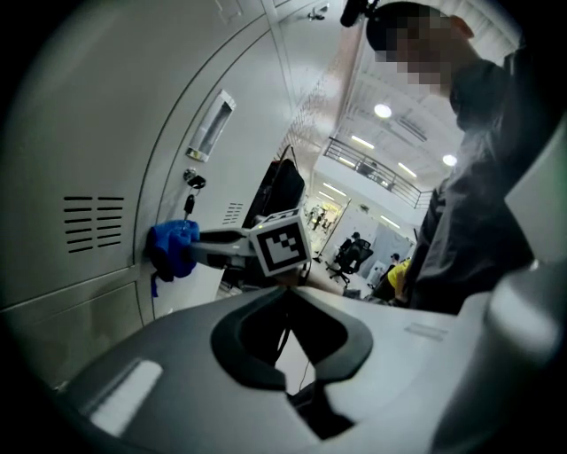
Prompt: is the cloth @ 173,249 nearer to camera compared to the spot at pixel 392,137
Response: yes

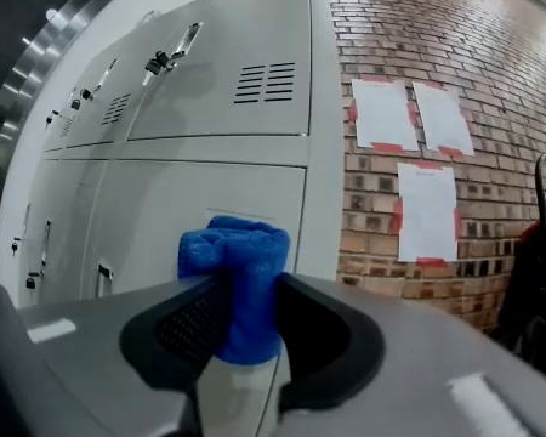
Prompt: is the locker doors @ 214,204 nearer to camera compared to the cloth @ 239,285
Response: no

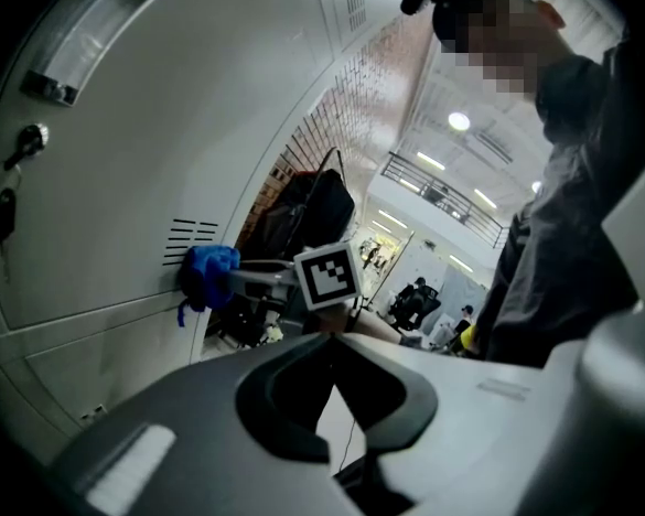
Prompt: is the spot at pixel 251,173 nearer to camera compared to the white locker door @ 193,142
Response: no

